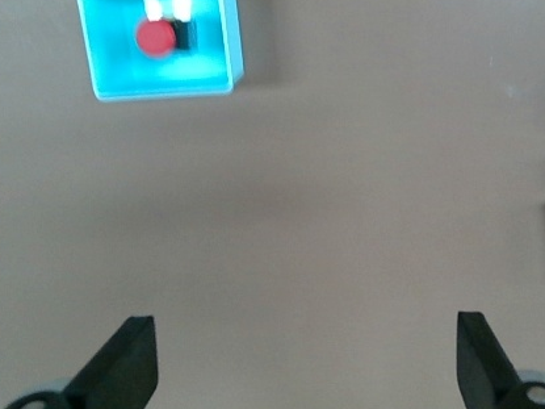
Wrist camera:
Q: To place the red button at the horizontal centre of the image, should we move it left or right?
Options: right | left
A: right
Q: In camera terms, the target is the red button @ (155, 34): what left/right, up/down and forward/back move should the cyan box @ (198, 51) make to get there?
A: Left: 2 centimetres, then up: 0 centimetres, then back: 8 centimetres
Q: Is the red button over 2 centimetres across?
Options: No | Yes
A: Yes
